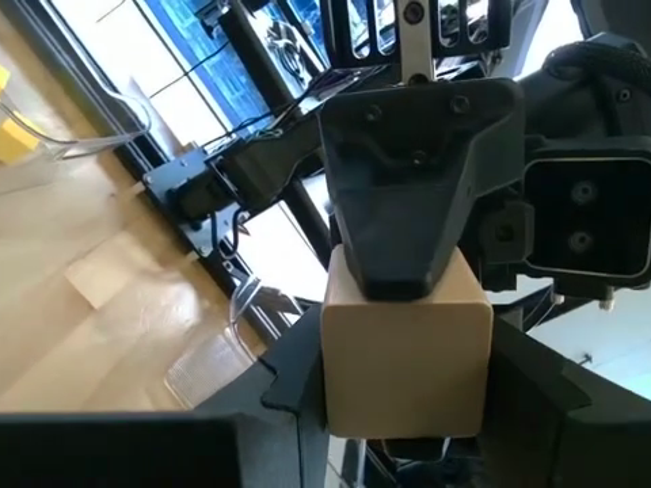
range to the tan block at pixel [403, 344]: 7.7 centimeters
distance the tan block at pixel [403, 344] to the point at [593, 449]: 3.5 centimeters
distance from camera to the point at [145, 351]: 44.8 centimeters
the point at [185, 355] camera depth: 49.4 centimeters
the point at [559, 262] distance to camera: 18.1 centimeters
distance from camera to the point at [609, 359]: 324.8 centimeters
camera range to the point at [571, 126]: 20.4 centimeters
